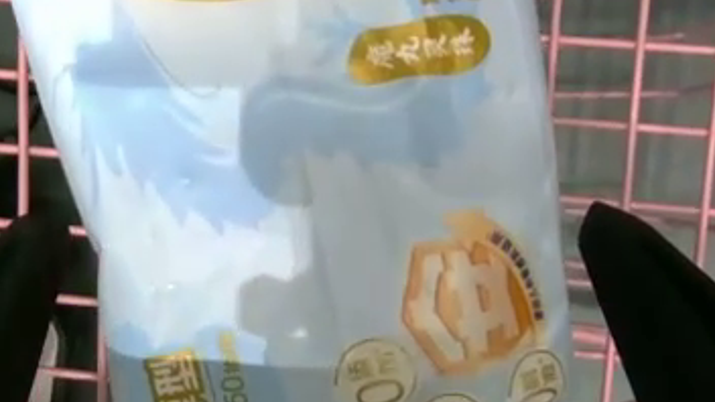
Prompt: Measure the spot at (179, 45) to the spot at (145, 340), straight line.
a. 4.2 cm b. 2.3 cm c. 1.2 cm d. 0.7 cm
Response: a

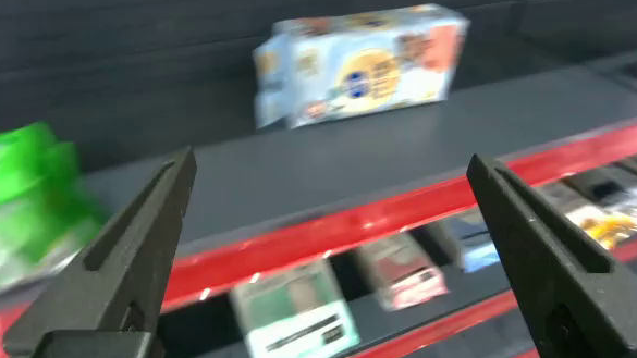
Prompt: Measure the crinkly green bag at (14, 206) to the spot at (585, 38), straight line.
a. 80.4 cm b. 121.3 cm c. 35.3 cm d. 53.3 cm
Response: a

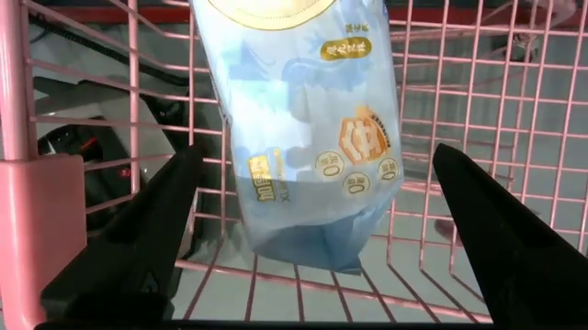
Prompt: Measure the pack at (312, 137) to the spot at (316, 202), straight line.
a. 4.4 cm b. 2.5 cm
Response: b

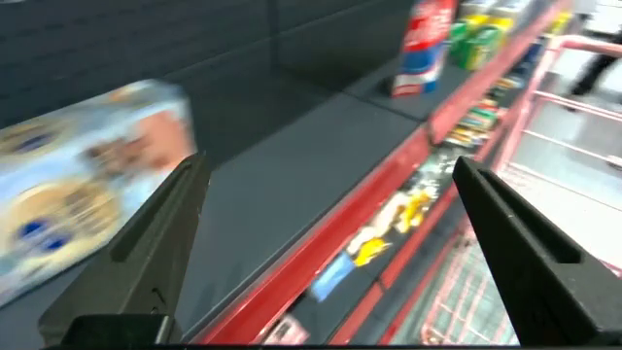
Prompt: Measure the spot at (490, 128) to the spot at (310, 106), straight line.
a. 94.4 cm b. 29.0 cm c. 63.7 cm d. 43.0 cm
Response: a

